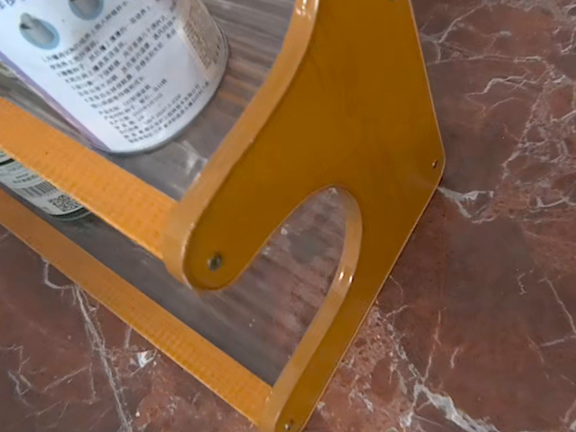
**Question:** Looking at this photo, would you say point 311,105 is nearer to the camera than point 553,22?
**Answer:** Yes.

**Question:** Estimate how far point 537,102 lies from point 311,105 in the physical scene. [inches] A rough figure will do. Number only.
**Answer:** 8

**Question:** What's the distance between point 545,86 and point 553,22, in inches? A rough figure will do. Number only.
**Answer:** 2

